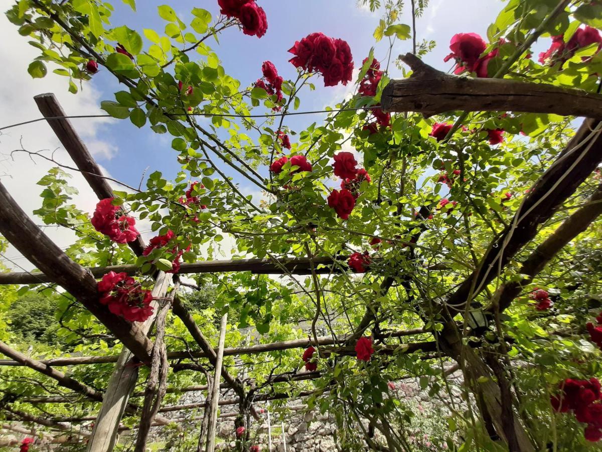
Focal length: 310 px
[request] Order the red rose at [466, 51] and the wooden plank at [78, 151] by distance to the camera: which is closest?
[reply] The red rose.
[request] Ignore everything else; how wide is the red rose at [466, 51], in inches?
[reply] Roughly 4.2 inches.
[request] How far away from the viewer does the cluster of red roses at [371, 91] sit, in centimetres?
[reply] Roughly 98.0 centimetres.
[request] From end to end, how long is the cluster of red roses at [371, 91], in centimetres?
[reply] Roughly 24.1 centimetres.
